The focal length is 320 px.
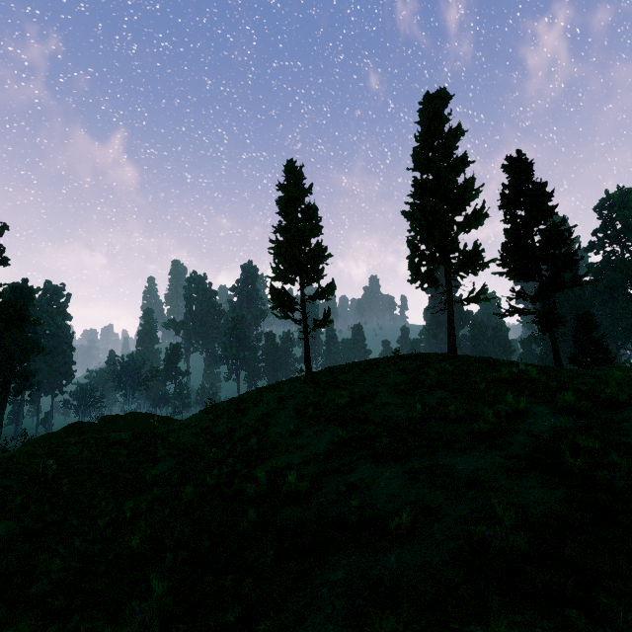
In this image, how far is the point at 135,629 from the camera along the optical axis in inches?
125

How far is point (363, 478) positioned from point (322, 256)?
17.0 m

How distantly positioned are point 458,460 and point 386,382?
26.0ft

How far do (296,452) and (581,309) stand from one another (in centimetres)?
9583

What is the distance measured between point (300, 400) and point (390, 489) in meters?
9.98

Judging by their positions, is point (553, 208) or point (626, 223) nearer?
point (553, 208)

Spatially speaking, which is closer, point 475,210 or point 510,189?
point 475,210

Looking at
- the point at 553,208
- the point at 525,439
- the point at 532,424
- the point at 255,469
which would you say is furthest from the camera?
the point at 553,208

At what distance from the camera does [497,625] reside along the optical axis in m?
2.36

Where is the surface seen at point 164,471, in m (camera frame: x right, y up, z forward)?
(-6.13, -6.29, 12.79)

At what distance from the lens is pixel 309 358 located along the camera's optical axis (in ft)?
70.4

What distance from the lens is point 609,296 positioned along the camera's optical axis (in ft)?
255

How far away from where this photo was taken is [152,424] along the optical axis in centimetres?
2158

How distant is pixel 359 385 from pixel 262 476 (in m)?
7.67

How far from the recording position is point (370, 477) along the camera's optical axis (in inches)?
240

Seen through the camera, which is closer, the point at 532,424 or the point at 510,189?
the point at 532,424

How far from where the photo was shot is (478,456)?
5.65m

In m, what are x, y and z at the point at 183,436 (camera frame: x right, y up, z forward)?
(-6.93, -6.31, 16.48)

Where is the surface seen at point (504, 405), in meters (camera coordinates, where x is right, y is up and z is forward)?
(4.59, -2.18, 7.71)

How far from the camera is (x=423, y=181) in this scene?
18.0 meters

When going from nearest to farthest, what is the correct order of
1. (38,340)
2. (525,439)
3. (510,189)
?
(525,439), (510,189), (38,340)

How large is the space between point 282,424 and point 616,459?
11178mm

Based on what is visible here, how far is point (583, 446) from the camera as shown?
169 inches
